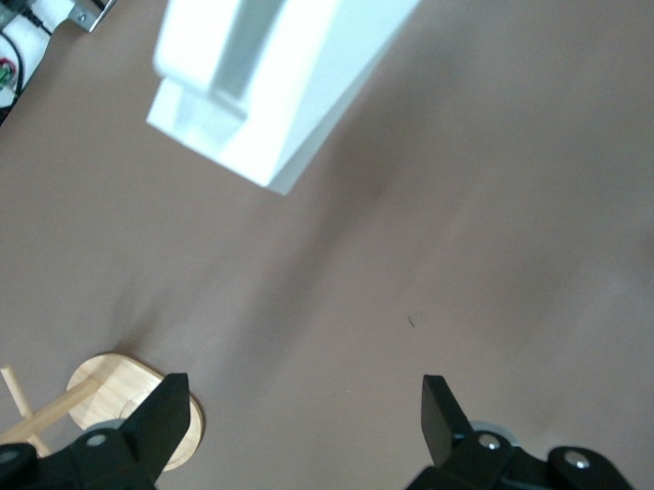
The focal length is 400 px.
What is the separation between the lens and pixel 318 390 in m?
0.616

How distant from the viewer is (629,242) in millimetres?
616

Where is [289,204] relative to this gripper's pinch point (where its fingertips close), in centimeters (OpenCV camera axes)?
(-5.1, -13.0, 43.8)

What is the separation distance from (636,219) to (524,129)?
0.228 meters

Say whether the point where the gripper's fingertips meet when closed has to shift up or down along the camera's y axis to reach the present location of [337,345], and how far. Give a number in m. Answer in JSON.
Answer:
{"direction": "down", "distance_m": 0.087}

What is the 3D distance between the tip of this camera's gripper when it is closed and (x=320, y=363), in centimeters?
46.5

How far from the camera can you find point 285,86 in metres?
0.130

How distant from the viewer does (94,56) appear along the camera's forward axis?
1.916 ft

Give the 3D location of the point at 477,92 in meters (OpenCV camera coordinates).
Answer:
(0.224, -0.239, 0.599)

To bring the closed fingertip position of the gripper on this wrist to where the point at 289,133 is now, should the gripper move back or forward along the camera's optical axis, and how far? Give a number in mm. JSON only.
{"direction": "back", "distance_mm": 30}

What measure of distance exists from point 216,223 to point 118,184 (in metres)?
0.159

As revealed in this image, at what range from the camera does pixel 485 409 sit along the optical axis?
0.624 metres

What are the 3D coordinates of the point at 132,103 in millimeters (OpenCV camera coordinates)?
(-297, -219, 589)

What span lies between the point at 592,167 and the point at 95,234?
0.769 metres

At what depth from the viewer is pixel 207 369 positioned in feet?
2.004

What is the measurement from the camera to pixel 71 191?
594 mm

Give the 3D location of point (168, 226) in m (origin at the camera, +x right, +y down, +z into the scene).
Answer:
(-0.246, -0.035, 0.600)

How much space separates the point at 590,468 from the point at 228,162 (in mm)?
134

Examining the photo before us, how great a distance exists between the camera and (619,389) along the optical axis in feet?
2.059

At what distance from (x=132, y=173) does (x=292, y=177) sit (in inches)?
20.63

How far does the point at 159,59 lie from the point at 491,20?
63.3cm

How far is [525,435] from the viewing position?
0.628m
